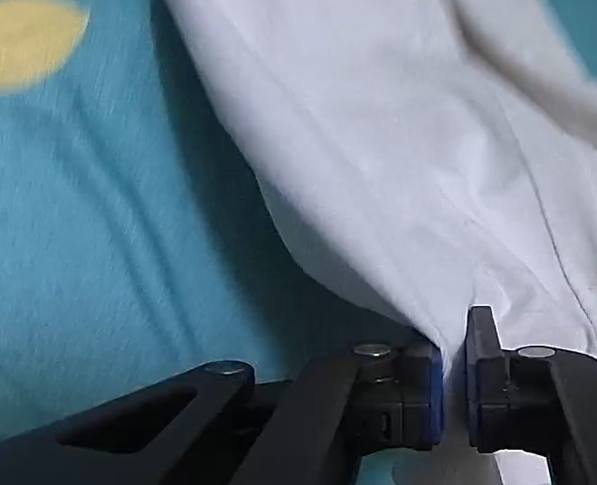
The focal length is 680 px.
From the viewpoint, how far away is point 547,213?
20.2 cm

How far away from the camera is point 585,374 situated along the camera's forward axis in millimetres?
95

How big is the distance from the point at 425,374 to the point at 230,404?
36mm

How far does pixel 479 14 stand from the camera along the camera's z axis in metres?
0.310

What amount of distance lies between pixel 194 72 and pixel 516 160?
5.60 inches

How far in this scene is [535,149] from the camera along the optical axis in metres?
0.208

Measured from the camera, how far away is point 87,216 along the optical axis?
0.244 m

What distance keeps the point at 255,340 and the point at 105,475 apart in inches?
7.28

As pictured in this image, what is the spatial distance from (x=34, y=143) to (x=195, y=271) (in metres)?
0.079

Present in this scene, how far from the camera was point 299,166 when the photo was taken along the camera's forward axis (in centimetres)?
19.6

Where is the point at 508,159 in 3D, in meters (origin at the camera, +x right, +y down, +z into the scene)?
(0.067, -0.026, 0.206)

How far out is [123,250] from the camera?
0.246 meters

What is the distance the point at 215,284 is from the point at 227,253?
0.044ft

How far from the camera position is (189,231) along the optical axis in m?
0.258

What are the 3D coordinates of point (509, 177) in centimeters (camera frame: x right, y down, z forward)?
(6.6, -2.0, 20.5)

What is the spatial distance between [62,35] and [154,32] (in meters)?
0.040

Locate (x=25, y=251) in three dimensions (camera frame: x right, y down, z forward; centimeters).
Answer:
(-10.0, 0.5, 23.1)

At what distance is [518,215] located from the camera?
0.658 ft
